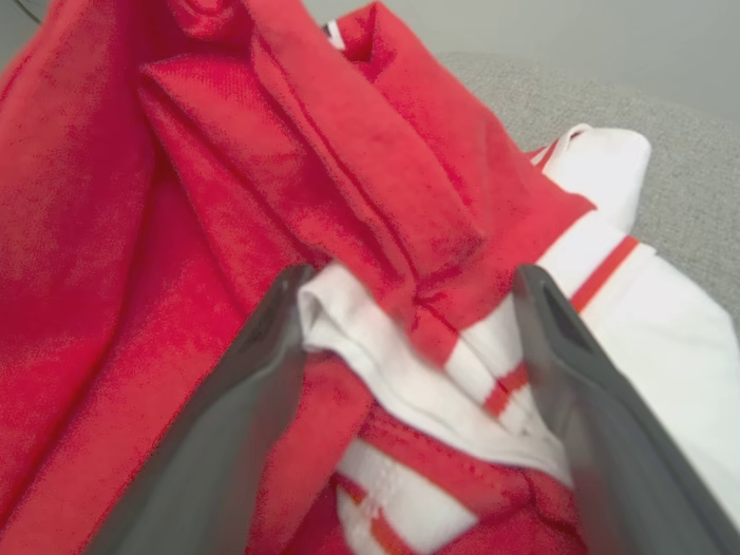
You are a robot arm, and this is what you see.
depth reading for the surface at [676, 71]:
18.2 in.
how much farther the surface at [733, 75] is than the surface at [487, 82]:
6.4 in.
lens-to-surface at [621, 12] distance:
18.3 in.
closer: the surface at [579, 27] or the surface at [517, 503]:
The surface at [517, 503].
Distance (the surface at [733, 75], the surface at [621, 12]):
4.8 in.
Euclidean the surface at [676, 71]–the surface at [615, 110]:
11.4 in.
